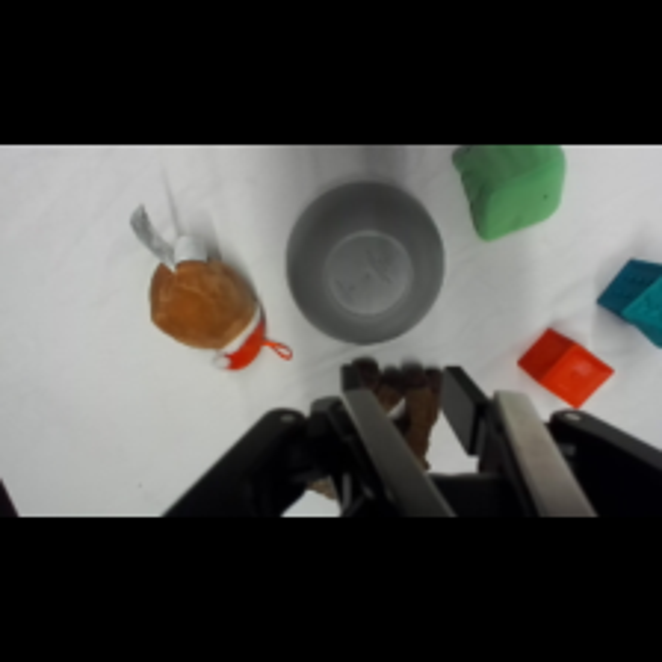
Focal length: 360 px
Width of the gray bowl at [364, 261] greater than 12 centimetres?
yes
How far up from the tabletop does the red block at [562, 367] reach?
5.4 centimetres
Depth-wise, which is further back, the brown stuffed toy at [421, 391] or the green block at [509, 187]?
the brown stuffed toy
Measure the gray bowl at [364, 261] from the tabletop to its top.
7.0 centimetres
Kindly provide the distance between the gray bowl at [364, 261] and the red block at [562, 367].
24.3 centimetres
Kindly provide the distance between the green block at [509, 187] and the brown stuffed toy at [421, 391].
22.8 centimetres
